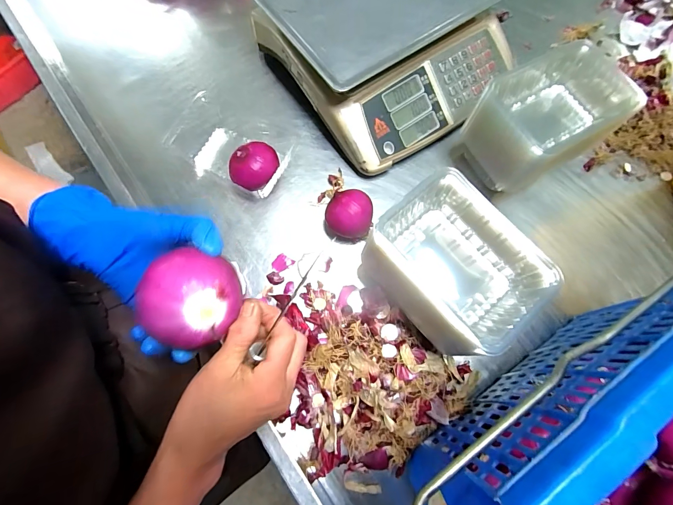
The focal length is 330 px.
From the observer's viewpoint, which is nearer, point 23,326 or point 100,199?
point 23,326

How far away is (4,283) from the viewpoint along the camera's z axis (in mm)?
184

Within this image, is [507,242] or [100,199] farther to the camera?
[507,242]

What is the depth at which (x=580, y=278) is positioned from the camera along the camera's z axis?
0.52 meters

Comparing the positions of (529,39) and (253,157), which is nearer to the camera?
(253,157)

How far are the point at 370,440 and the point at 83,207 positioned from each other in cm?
40.1

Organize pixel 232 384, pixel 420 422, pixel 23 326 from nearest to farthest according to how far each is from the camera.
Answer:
pixel 23 326, pixel 232 384, pixel 420 422

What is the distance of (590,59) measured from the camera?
1.589 feet

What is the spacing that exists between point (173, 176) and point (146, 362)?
33.6 centimetres

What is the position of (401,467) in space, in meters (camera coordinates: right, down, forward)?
(0.077, 0.256, 0.398)

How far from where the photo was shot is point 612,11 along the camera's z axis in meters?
0.67

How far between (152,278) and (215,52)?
53.1 cm

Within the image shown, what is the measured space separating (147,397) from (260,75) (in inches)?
21.33

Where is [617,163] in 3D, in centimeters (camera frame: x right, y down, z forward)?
(47.9, -15.1, 57.0)

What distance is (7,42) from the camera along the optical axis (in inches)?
49.55

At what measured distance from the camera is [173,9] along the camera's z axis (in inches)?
24.97

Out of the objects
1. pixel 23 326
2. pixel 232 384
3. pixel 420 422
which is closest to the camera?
pixel 23 326

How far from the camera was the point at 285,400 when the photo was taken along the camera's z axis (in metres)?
0.25

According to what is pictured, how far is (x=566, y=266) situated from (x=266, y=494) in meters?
1.12

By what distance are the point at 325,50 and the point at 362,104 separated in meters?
0.09

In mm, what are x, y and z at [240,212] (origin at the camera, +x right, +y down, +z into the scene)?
(-149, -63, 522)

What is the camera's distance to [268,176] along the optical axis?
483mm

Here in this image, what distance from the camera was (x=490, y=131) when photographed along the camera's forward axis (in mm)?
469
